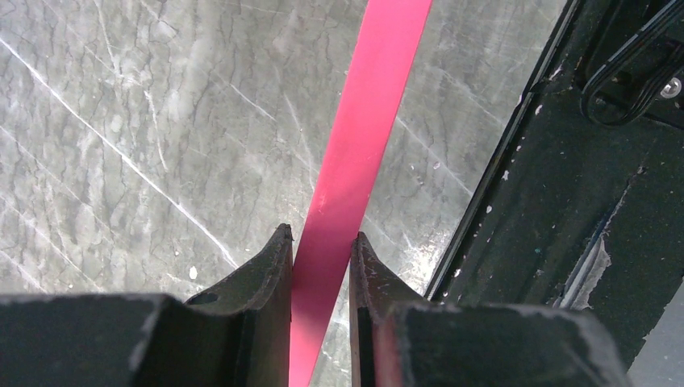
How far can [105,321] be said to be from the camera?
0.107 ft

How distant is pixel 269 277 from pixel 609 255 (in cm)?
19.4

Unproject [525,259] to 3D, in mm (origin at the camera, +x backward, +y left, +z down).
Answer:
(-198, -105, 36)

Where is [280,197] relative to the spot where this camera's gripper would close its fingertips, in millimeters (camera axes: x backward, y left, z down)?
(-53, 29, -17)

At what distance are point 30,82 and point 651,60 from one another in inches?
13.22

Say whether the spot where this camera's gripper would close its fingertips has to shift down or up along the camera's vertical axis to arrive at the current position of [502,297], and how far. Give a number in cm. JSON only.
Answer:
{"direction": "down", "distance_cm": 4.2}

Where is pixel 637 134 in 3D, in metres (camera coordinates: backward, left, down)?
(-0.181, -0.156, -0.032)

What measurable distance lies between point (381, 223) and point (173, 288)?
13.5 centimetres

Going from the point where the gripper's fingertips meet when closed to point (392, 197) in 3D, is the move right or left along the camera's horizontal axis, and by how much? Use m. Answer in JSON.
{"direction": "right", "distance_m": 0.035}

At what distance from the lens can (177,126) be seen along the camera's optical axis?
200mm

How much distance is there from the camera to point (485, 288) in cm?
20.2

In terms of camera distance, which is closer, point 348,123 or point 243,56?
point 348,123

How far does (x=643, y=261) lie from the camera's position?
0.19m

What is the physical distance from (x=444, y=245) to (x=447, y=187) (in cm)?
3.4

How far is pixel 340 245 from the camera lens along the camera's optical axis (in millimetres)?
133

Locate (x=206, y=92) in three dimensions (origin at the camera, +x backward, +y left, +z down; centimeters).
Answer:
(-19.5, 7.6, -5.8)

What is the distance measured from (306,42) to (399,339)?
7.03 inches

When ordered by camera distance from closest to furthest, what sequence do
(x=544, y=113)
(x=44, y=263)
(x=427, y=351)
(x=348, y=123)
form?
(x=427, y=351) → (x=348, y=123) → (x=544, y=113) → (x=44, y=263)

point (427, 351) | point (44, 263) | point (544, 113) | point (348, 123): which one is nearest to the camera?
point (427, 351)

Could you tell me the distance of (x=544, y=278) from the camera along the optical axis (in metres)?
0.20

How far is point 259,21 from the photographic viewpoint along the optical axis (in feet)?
0.61

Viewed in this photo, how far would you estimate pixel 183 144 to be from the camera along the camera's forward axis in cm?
20.1

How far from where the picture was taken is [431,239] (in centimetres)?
20.0

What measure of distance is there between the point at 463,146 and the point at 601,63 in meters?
0.08

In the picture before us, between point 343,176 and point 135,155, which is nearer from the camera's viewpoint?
point 343,176

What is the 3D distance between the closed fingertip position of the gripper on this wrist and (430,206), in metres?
0.07

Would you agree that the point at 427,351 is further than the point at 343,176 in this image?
No
